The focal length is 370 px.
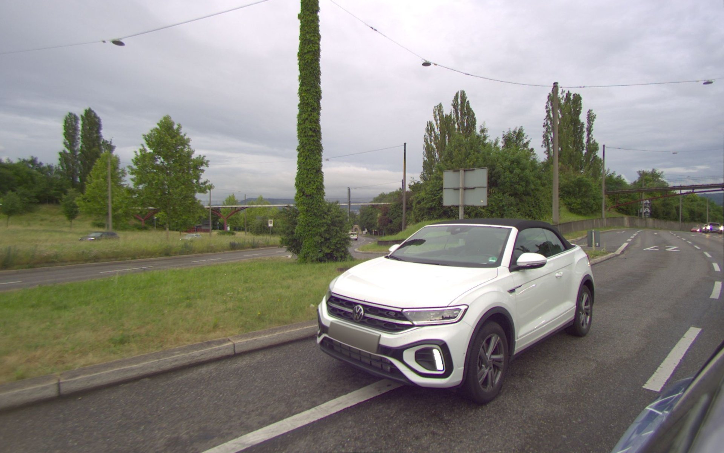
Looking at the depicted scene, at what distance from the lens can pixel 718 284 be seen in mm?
8773

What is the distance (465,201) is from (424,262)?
12686 millimetres

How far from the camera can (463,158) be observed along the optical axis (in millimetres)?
39448

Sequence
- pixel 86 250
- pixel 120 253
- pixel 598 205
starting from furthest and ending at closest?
pixel 598 205 → pixel 120 253 → pixel 86 250

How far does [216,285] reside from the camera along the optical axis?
8.59m

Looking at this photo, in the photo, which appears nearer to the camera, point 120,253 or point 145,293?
point 145,293

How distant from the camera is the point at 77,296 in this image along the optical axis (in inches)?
287

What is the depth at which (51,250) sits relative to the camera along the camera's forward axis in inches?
719

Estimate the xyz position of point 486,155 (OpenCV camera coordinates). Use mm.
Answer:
(12670, -6296, 36748)

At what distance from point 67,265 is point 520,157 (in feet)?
112

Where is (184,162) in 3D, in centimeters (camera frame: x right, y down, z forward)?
(-1424, -473, 3097)

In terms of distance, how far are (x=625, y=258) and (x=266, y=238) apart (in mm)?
39927

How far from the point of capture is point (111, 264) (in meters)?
20.1

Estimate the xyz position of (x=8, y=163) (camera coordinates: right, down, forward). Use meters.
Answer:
(-74.11, -11.91, 79.44)

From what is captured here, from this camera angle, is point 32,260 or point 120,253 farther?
point 120,253

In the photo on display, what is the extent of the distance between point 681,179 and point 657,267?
6552 cm

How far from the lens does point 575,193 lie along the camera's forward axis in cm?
4804

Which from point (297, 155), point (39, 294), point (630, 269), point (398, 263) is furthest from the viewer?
point (297, 155)

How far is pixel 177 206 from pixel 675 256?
30976 millimetres

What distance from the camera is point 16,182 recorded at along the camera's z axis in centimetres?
7820

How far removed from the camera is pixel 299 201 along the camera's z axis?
15978 millimetres

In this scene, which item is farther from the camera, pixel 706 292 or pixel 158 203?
pixel 158 203

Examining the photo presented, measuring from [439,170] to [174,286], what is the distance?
34526 millimetres
